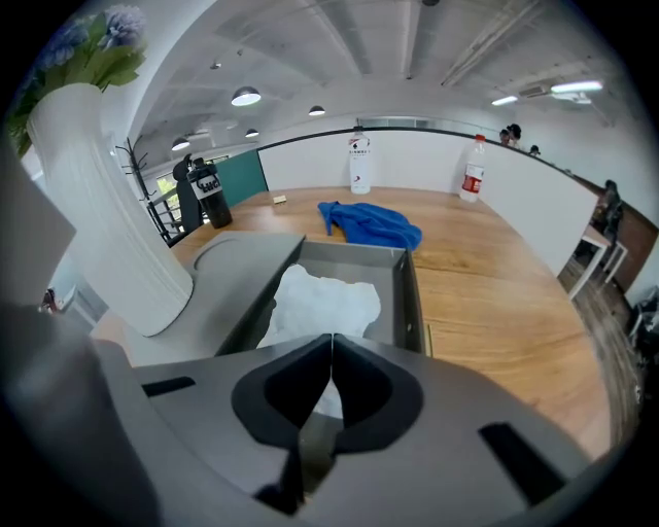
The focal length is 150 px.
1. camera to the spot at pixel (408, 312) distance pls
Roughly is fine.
About 14 centimeters
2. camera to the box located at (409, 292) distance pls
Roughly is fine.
About 15 centimeters
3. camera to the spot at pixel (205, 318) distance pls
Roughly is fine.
About 12 centimeters
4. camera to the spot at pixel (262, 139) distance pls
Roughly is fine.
About 559 centimeters
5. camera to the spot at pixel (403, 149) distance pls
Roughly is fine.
About 45 centimeters
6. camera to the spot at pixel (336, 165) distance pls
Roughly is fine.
About 56 centimeters
